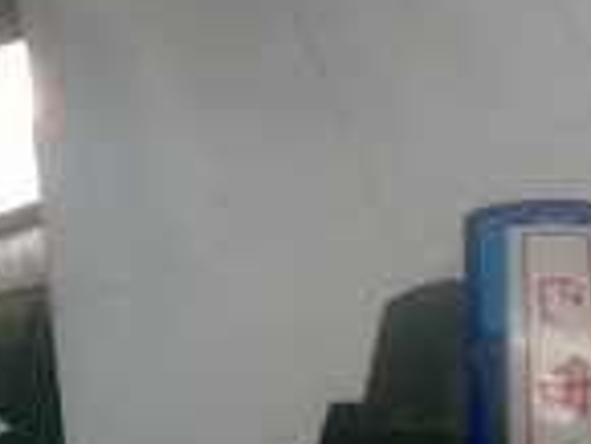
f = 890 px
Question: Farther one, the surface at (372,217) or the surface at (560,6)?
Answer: That's the surface at (560,6).

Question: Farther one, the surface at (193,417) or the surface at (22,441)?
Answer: That's the surface at (22,441).

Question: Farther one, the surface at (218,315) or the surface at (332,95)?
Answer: That's the surface at (332,95).

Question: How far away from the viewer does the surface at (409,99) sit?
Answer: It's about 31.6 centimeters away.

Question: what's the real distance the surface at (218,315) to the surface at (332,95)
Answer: Roughly 9.7 centimeters.

